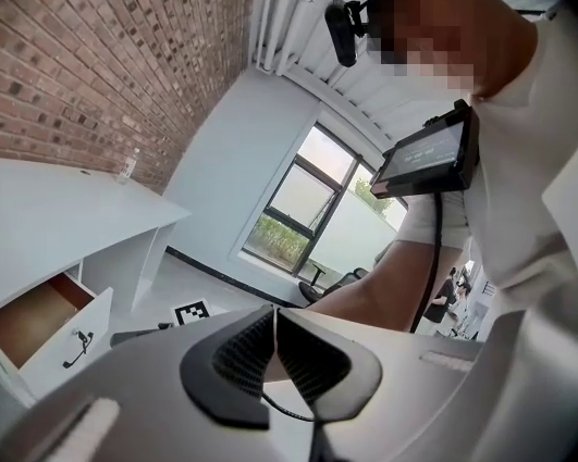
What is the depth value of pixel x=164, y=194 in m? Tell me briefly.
It's roughly 1.66 m from the lens.
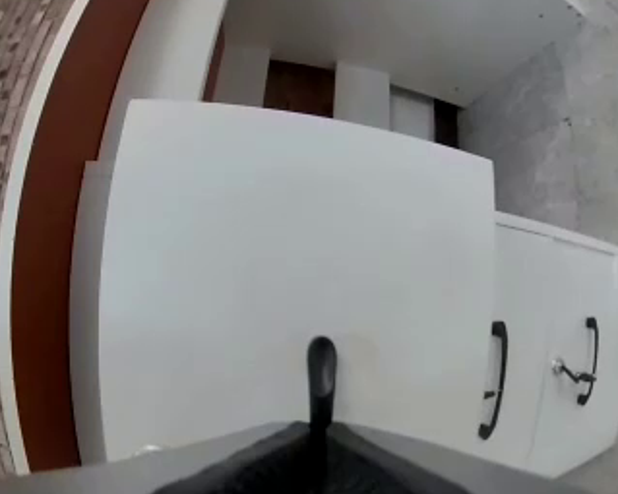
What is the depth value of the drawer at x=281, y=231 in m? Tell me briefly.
It's roughly 0.11 m from the lens.
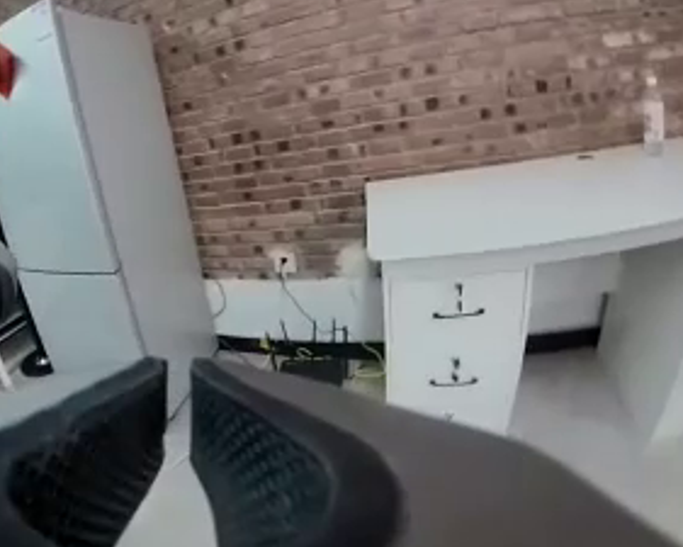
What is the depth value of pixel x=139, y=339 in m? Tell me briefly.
It's roughly 1.11 m from the lens.
